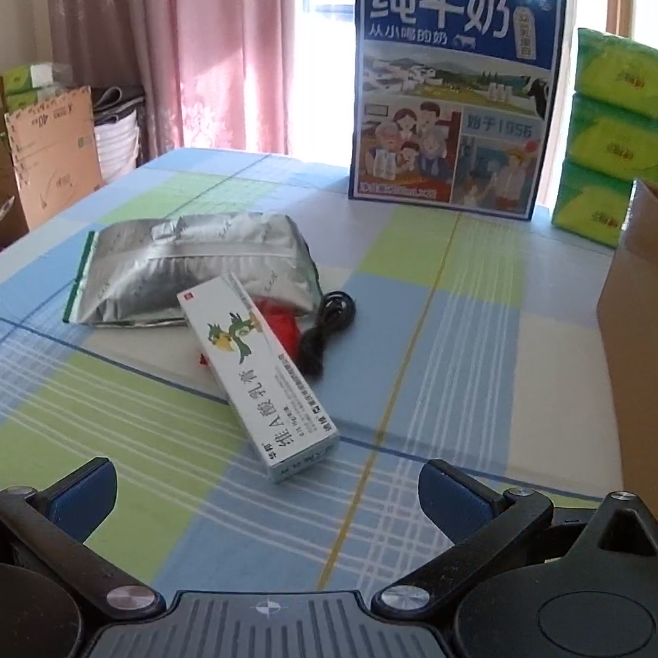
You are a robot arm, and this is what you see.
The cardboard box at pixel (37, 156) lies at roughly 102 centimetres from the camera.
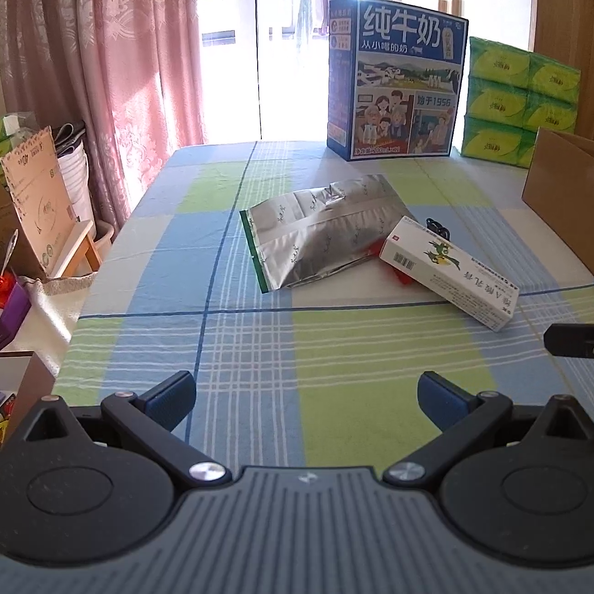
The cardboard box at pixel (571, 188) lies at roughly 34 centimetres from the camera.
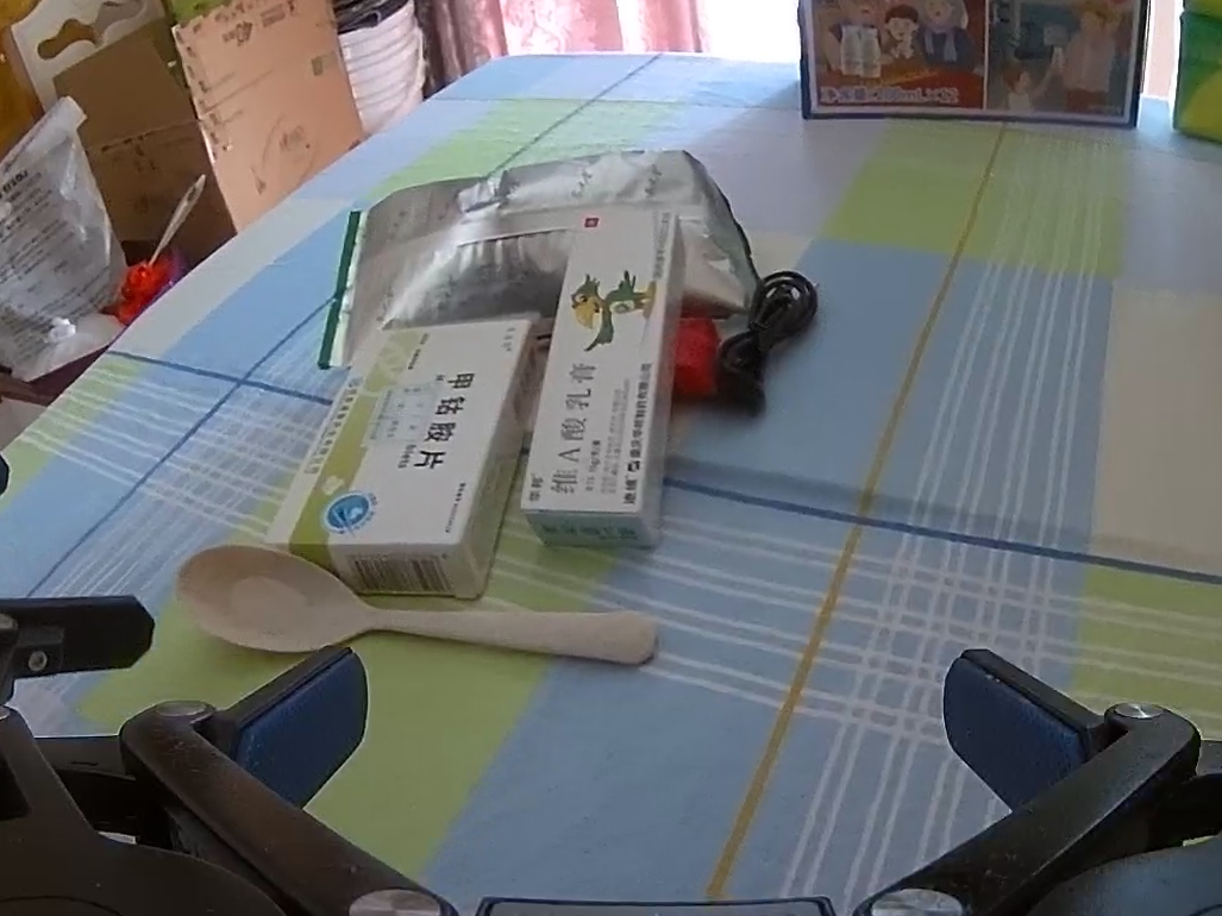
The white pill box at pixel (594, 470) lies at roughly 28 centimetres from the camera.
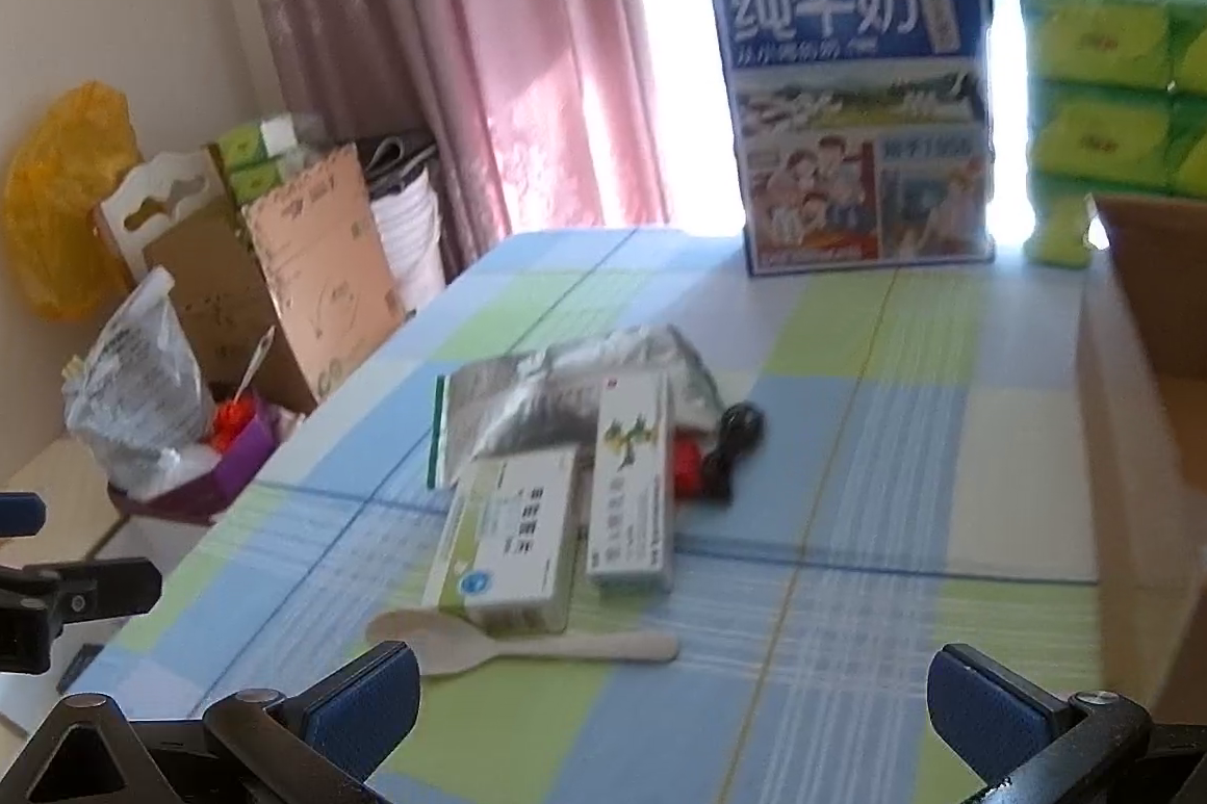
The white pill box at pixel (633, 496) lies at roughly 41 centimetres from the camera.
